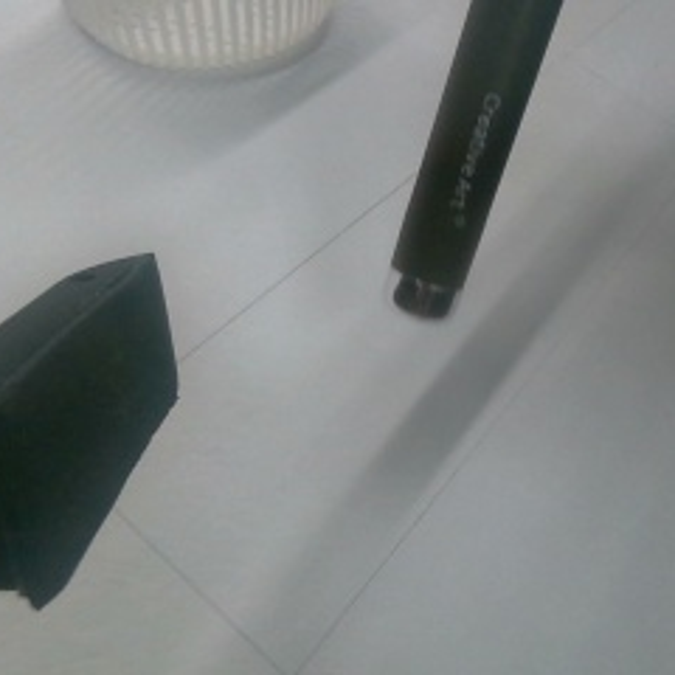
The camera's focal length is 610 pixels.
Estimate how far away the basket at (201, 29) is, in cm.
26.0
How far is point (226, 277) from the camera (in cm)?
22.1
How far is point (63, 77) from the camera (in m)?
0.252
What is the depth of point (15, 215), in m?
0.216
